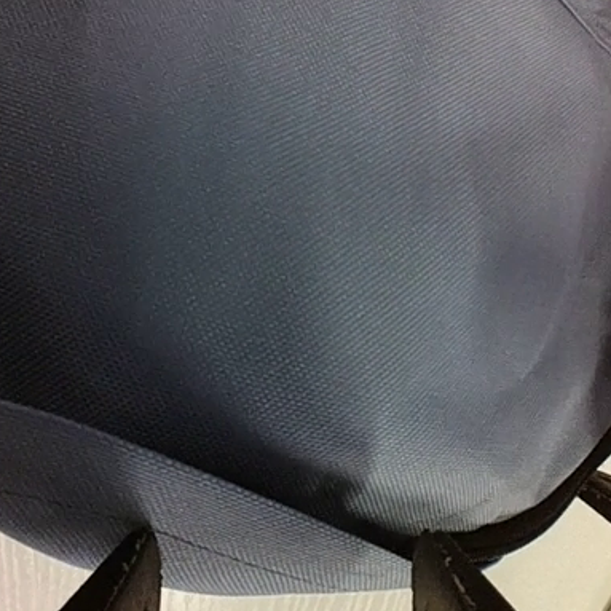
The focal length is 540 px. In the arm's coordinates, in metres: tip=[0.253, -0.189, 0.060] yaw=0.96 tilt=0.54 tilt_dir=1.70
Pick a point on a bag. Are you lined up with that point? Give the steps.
Bag: pixel (238, 232)
Spot straight below the gripper: (261, 510)
Gap right in the picture: about 0.002 m
Gap up in the picture: about 0.060 m
Picture right, in the arm's axes = (cos(yaw), sin(yaw)) = (cos(0.96), sin(0.96)) = (0.574, 0.819)
Picture up, in the arm's axes = (-sin(yaw), cos(yaw)) = (-0.819, 0.574)
Move = gap right * picture right + gap up * picture up = 0.002 * (0.574, 0.819) + 0.060 * (-0.819, 0.574) = (-0.048, 0.036) m
New position = tip + move = (0.253, -0.189) + (-0.048, 0.036) = (0.205, -0.153) m
Length of the move = sqrt((-0.048)^2 + 0.036^2) = 0.060 m
Lined up (within 0.02 m)? 0.060 >= 0.02, so no
